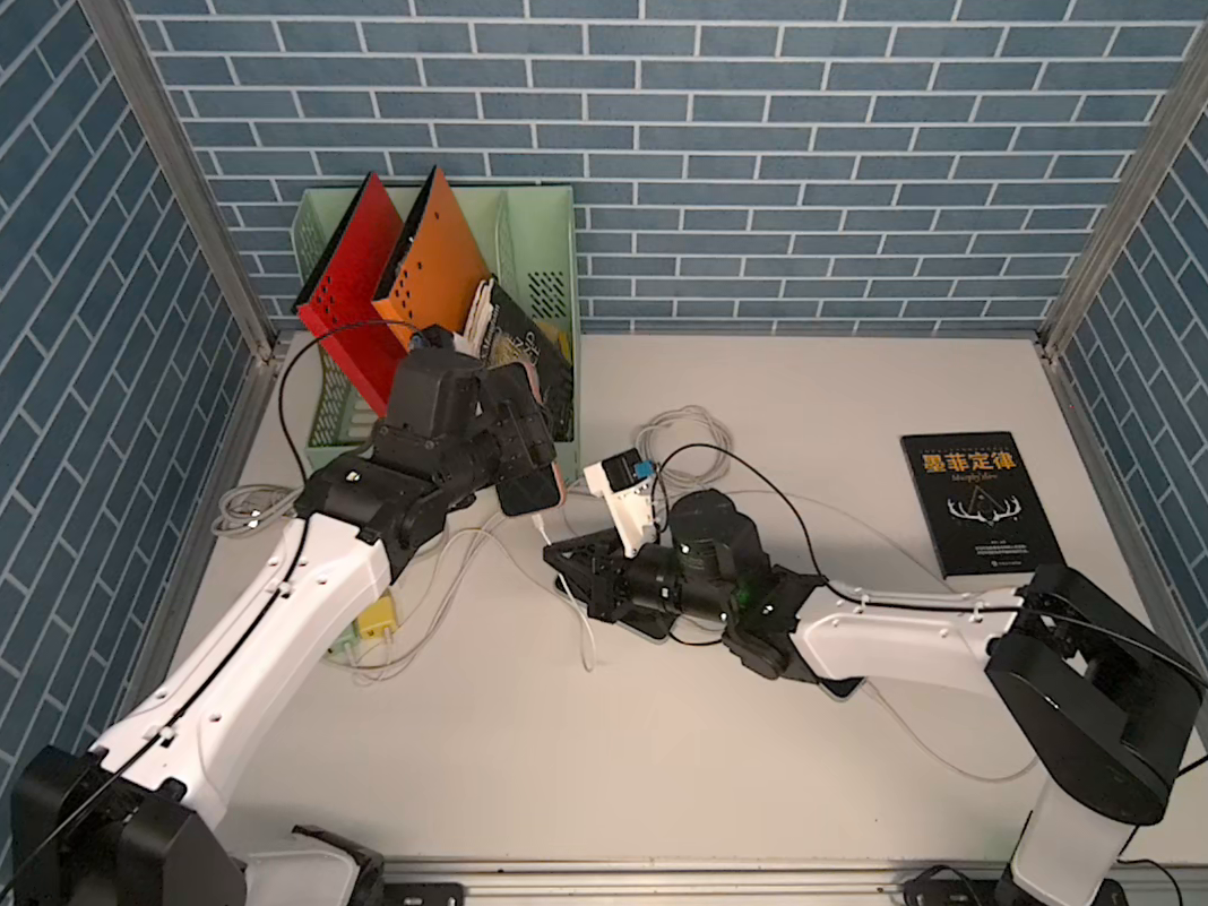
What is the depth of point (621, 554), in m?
0.740
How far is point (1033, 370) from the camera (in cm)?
121.9
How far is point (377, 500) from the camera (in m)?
0.546
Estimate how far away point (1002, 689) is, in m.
0.486
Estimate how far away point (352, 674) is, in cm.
90.1
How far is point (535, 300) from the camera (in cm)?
115.7
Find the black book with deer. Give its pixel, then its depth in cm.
(985, 474), 106.2 cm
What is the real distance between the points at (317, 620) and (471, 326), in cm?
50.2
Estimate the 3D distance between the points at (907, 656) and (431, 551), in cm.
60.1
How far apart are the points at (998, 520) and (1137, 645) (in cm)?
56.9
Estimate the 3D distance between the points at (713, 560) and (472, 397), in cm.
23.2
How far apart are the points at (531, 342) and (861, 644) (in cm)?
57.9
